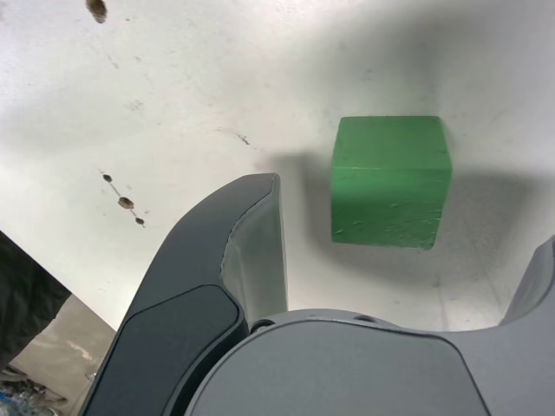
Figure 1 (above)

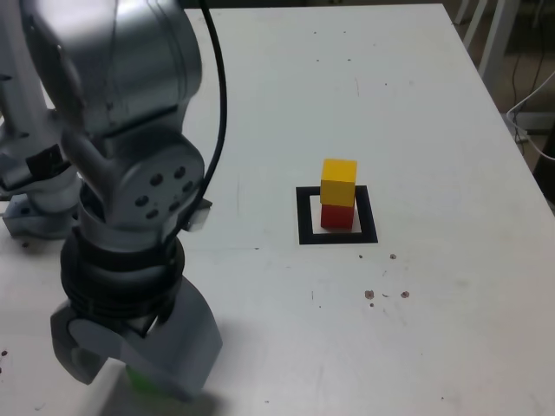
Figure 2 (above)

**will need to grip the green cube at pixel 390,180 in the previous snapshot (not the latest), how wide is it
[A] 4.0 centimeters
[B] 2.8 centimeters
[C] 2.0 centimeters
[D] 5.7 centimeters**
A

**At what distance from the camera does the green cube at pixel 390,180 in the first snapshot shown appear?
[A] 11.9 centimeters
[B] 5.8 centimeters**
A

